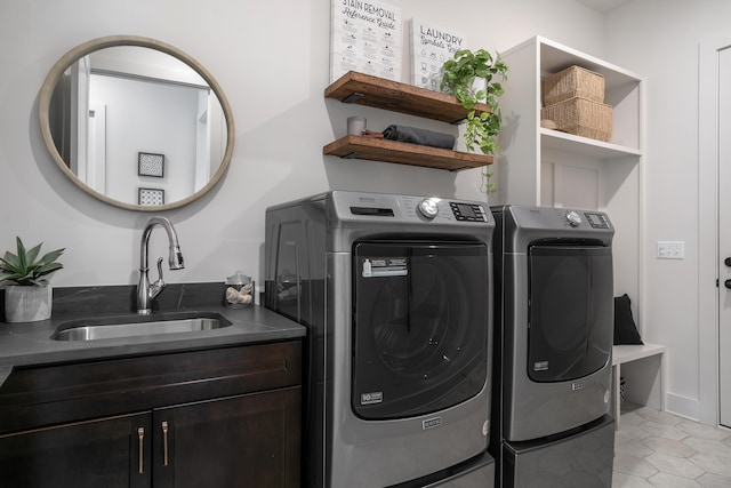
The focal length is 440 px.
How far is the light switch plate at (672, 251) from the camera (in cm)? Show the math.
Edges: (656, 250), (684, 250)
Real size ≈ 18.7 cm
Apparent size = 684 - 656 = 28 px
Distance = focal length × real size / apparent size = 440 × 18.7 / 28 = 293.9 cm
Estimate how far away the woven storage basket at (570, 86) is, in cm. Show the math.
Edges: (542, 87), (605, 82)
Real size ≈ 39.7 cm
Apparent size = √((605 - 542)² + (87 - 82)²) = 63 px
Distance = focal length × real size / apparent size = 440 × 39.7 / 63 = 277.3 cm
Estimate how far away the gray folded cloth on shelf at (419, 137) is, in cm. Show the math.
Edges: (383, 130), (455, 142)
Real size ≈ 35.5 cm
Apparent size = √((455 - 383)² + (142 - 130)²) = 73 px
Distance = focal length × real size / apparent size = 440 × 35.5 / 73 = 214.0 cm
